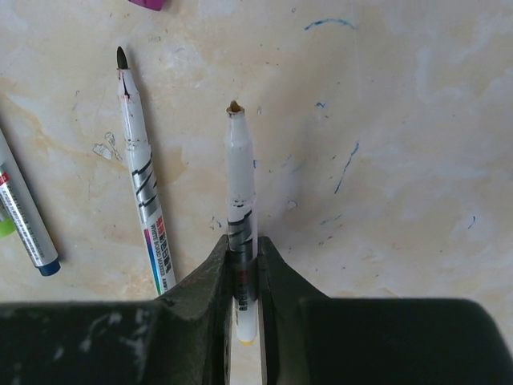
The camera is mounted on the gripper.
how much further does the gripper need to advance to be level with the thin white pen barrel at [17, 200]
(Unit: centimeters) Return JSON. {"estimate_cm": 0.5}
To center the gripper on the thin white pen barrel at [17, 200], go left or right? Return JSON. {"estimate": "left"}
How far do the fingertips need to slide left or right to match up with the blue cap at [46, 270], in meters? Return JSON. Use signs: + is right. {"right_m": -0.099}
